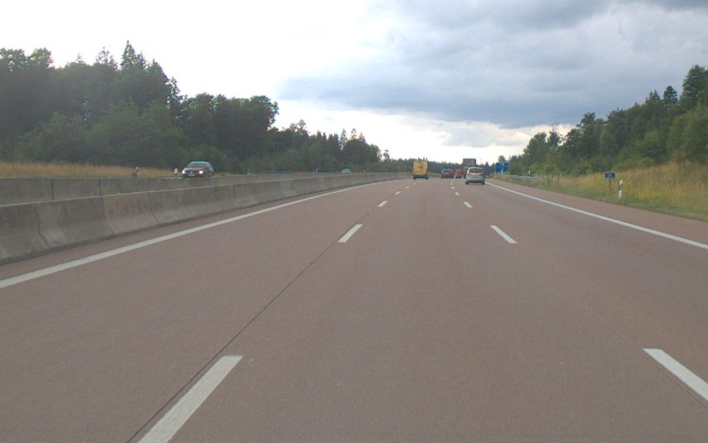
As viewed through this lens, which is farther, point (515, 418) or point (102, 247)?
point (102, 247)

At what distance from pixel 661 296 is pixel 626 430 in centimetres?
634

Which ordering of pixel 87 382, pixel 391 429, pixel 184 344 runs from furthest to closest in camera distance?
pixel 184 344 > pixel 87 382 > pixel 391 429

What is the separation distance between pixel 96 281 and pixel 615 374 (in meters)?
7.79

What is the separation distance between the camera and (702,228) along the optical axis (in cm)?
2493

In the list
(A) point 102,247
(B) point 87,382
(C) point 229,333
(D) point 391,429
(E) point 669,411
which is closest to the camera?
(D) point 391,429

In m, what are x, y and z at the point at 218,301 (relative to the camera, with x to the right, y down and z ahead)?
(-1.50, 0.85, 11.31)

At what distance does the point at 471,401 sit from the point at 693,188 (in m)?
42.6

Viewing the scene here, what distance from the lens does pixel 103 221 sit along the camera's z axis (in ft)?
66.4

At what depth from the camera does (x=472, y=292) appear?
12.0m

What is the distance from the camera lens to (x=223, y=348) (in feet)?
27.5

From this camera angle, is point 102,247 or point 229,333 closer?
point 229,333

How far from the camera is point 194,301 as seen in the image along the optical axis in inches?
444

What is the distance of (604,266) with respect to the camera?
49.7ft

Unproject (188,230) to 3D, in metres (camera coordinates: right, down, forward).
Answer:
(-3.75, 0.18, 23.02)

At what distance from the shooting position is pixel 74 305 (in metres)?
10.9

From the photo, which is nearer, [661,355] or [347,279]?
[661,355]

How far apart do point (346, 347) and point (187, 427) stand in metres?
2.73

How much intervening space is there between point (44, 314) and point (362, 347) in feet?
12.1

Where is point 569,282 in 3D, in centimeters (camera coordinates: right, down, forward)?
(289, 78, 1319)

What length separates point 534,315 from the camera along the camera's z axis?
401 inches

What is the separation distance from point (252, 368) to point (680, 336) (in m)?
3.97

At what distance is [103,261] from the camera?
52.1ft
